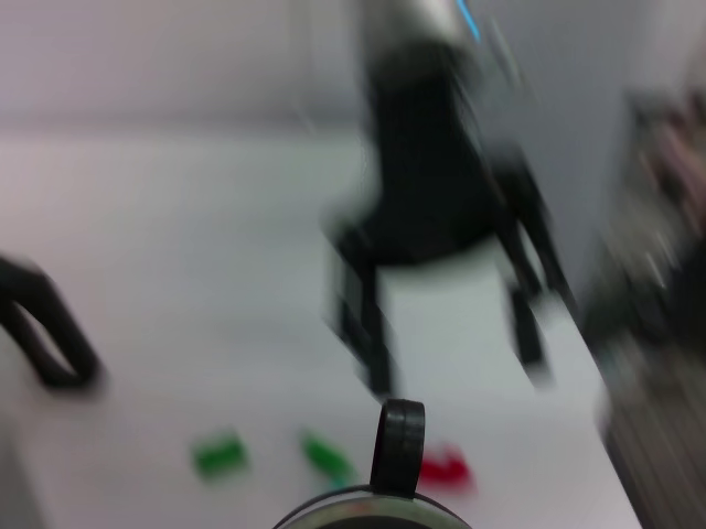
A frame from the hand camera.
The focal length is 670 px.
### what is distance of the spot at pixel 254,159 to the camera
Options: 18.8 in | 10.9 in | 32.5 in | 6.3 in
32.5 in

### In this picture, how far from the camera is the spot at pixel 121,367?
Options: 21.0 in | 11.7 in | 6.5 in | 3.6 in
21.0 in

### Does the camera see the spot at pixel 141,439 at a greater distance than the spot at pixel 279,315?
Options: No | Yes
No

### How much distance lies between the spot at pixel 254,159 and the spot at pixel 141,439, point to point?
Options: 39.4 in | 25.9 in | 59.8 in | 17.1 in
17.1 in

